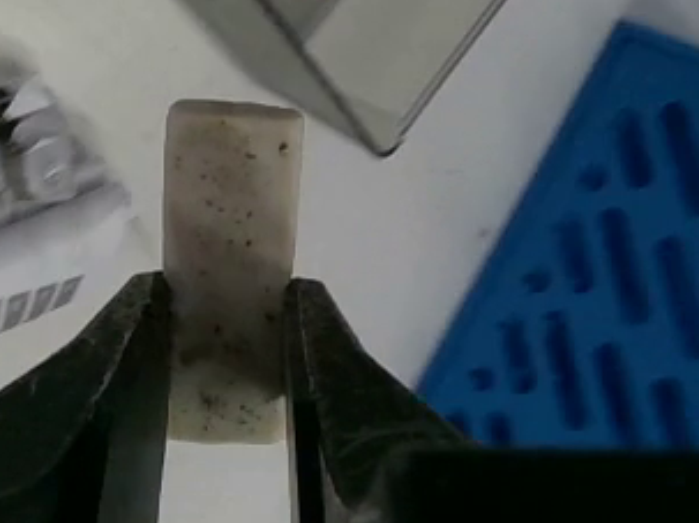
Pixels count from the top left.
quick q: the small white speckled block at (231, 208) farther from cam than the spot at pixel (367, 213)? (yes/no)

no

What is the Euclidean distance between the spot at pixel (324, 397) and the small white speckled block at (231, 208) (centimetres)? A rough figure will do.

5 cm

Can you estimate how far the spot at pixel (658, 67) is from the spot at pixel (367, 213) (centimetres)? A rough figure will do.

16 cm

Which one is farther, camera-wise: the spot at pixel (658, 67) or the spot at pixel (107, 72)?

the spot at pixel (658, 67)

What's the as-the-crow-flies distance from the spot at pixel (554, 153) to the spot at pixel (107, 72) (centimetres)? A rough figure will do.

25 cm

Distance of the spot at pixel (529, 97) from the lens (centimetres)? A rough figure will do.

40 cm

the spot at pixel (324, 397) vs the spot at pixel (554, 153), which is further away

the spot at pixel (554, 153)

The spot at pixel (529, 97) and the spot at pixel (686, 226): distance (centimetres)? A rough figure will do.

9 cm

